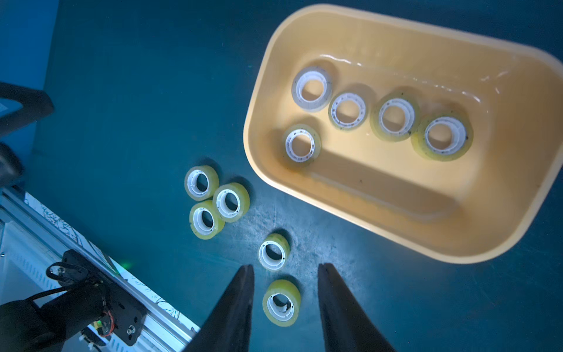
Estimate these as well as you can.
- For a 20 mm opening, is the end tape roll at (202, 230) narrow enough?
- no
